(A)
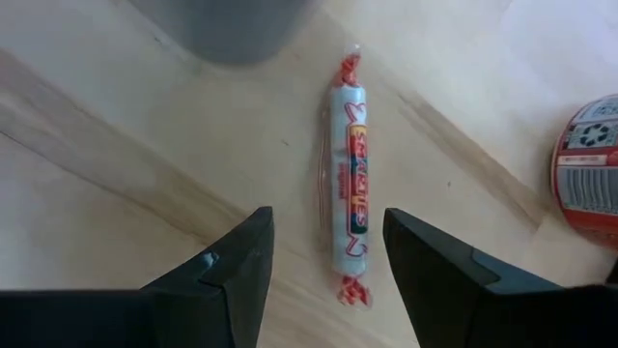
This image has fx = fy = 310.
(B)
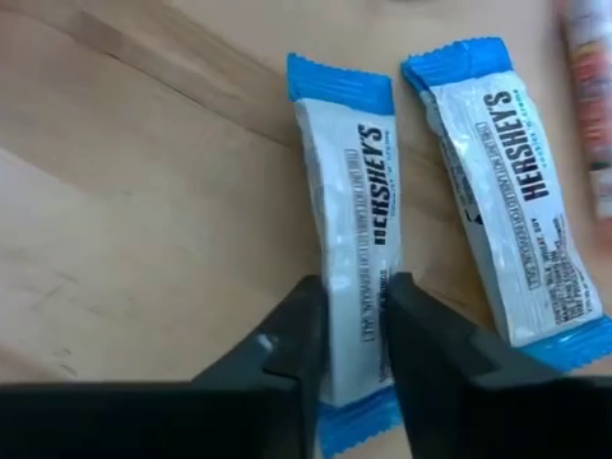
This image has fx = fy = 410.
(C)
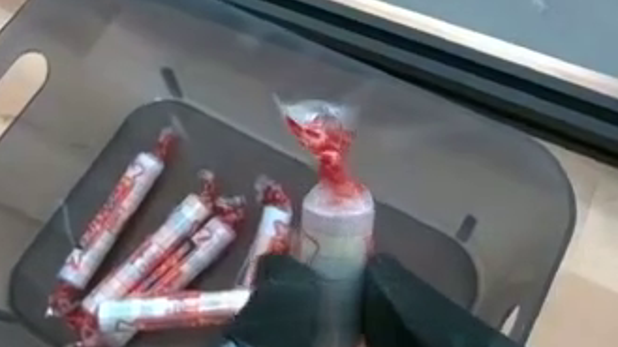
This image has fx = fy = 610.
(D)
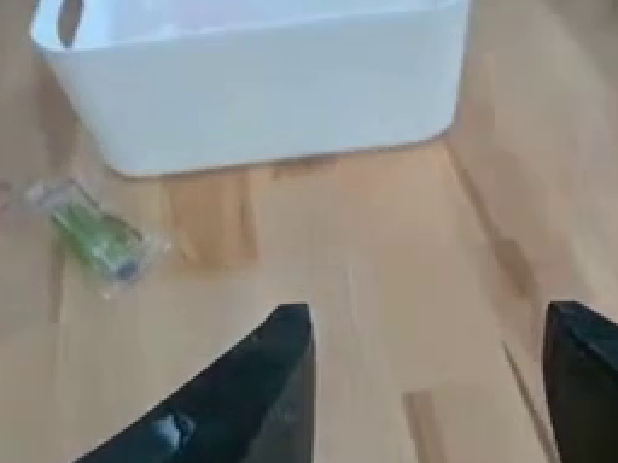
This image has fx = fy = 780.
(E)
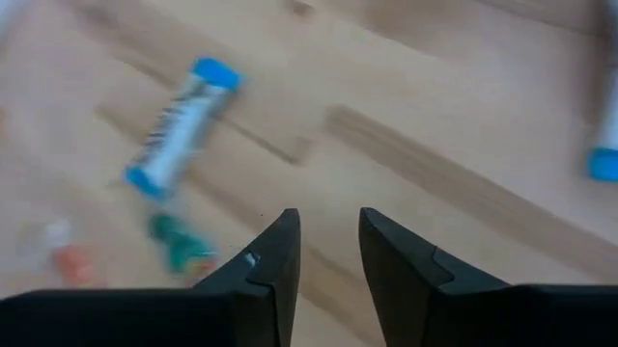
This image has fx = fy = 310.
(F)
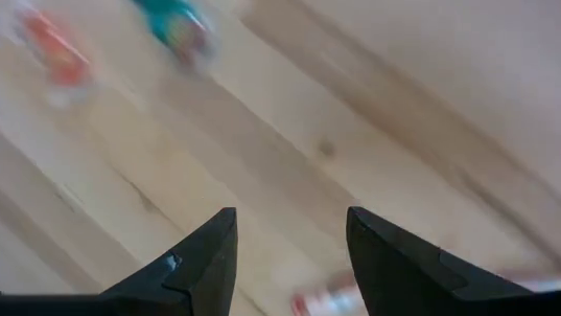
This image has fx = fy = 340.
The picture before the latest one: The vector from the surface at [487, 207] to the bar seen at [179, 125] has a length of 17 cm.
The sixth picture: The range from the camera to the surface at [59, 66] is 20 cm.
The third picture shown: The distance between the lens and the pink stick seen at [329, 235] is 10 cm.
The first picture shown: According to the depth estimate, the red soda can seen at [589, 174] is 12 cm from the camera.
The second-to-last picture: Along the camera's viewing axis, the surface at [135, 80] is 22 cm out.
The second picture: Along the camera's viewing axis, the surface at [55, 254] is 9 cm out.
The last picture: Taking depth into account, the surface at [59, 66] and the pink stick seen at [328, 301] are 21 cm apart.
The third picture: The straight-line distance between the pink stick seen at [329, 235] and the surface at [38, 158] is 22 cm.
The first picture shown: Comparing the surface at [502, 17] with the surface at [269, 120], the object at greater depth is the surface at [502, 17].
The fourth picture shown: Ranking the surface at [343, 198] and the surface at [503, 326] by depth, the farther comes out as the surface at [343, 198].
